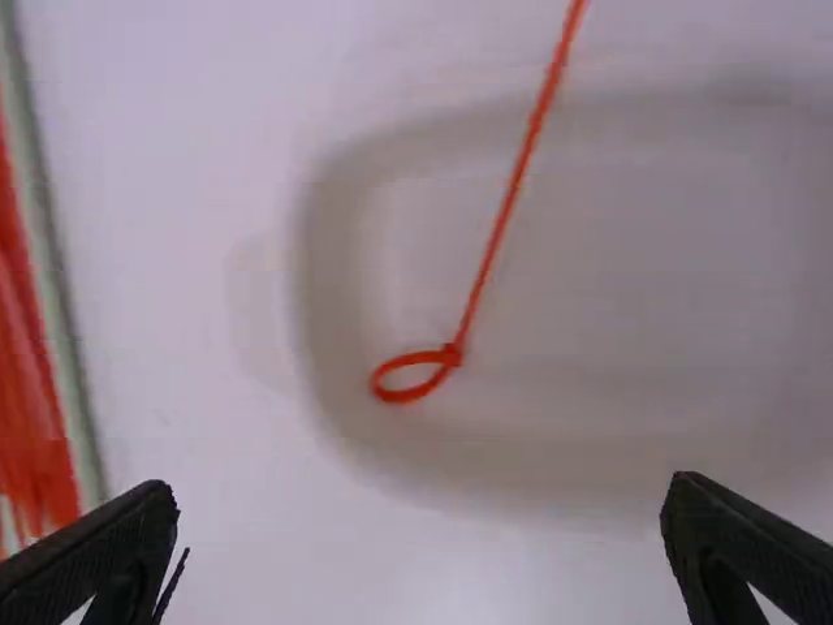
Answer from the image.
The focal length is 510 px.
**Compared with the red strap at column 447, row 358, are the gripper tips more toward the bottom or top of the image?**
bottom

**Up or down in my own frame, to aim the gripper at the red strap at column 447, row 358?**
down

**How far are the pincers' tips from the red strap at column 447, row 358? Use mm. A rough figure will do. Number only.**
123

